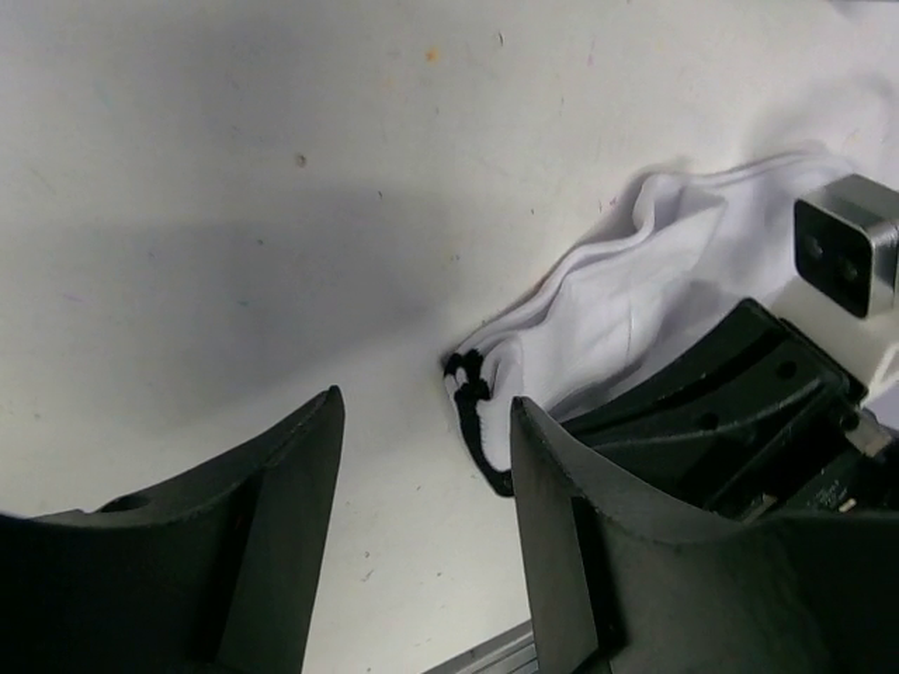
Lateral shift needed to align the end effector with the white sock at [622, 305]?
A. left 8 cm
B. right 8 cm
B
What's the along-axis gap between the gripper tips and the white sock at [622, 305]?
A. 9 cm
B. 18 cm
C. 36 cm
A
